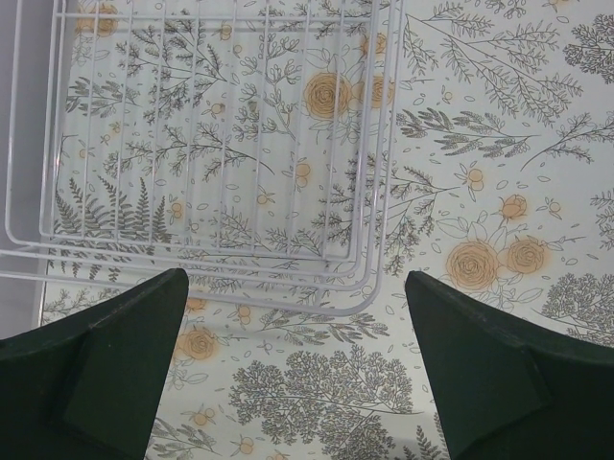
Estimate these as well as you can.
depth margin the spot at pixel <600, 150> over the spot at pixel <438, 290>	0.16m.
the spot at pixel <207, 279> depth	0.33m.
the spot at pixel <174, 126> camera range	0.34m.
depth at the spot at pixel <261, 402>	0.32m.
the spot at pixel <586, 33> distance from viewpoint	0.29m.
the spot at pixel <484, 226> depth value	0.30m.
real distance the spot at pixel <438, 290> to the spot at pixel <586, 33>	0.30m.
